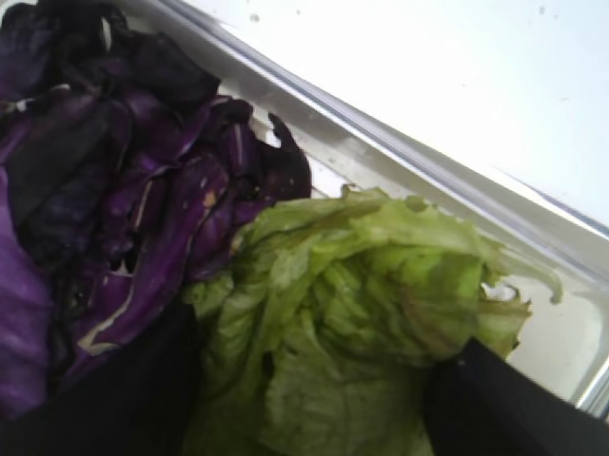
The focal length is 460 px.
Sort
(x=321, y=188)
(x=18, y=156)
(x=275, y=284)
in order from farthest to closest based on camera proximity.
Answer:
(x=321, y=188)
(x=18, y=156)
(x=275, y=284)

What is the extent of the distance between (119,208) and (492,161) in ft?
0.375

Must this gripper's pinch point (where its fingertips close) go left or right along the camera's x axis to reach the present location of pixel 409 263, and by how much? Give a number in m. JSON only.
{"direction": "right", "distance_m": 0.020}

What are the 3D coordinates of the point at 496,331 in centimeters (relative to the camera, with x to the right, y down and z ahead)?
(4.2, 2.6, 10.3)

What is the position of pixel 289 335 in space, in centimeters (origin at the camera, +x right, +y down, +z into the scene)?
(-0.4, 2.5, 9.4)

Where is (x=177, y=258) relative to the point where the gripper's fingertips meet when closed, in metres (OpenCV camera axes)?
(-0.036, -0.020, 0.010)

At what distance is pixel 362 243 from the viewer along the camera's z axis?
9.3cm

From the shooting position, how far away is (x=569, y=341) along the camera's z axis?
0.145 metres

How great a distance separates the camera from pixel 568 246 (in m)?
0.136

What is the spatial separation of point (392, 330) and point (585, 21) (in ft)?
0.423

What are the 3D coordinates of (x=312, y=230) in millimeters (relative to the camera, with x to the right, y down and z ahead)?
(1, 4, 102)

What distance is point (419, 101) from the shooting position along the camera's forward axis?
0.504 feet

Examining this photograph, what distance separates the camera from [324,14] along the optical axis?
15.7 centimetres

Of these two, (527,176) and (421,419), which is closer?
(421,419)

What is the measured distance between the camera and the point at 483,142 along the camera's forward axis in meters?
0.151

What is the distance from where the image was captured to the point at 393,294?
91 millimetres

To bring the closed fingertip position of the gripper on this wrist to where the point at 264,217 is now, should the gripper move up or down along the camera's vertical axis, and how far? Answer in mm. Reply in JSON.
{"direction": "up", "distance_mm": 32}

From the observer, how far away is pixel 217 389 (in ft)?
0.345

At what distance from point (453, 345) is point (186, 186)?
7.8 cm

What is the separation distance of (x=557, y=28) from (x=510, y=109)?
3.1 centimetres

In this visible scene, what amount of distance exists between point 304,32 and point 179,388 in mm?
116

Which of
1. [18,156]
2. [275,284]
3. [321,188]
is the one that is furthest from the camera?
[321,188]

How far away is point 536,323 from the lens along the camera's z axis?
0.477 feet

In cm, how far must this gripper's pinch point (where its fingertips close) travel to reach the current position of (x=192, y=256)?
4.0

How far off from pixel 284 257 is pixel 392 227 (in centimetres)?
2.4

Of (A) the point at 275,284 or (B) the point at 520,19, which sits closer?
(A) the point at 275,284
